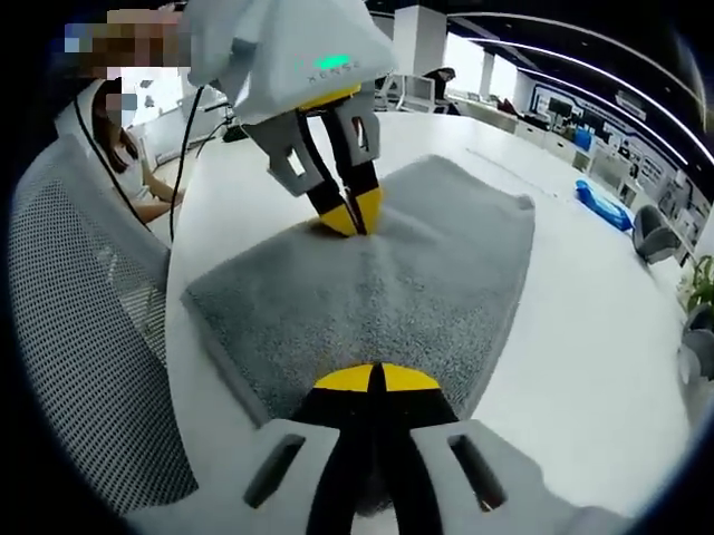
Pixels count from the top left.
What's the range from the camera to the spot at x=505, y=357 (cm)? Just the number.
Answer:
12.9
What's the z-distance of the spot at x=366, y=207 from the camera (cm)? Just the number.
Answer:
17.8
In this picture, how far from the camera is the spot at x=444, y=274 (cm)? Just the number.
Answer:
16.8
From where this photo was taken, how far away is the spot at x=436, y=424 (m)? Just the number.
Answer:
0.061
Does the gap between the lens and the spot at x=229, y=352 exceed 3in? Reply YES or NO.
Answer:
YES
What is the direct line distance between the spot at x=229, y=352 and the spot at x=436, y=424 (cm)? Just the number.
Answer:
11.7
